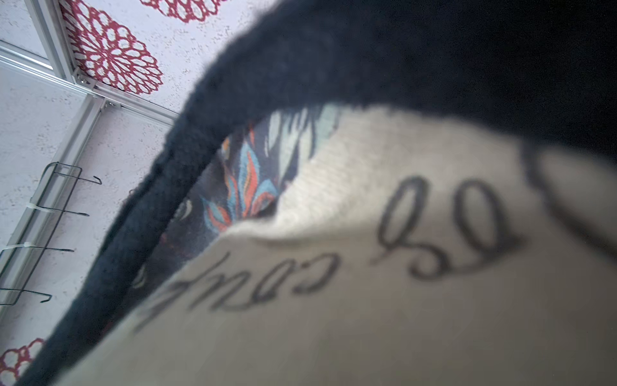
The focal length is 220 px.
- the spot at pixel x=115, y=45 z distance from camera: 44.0 cm
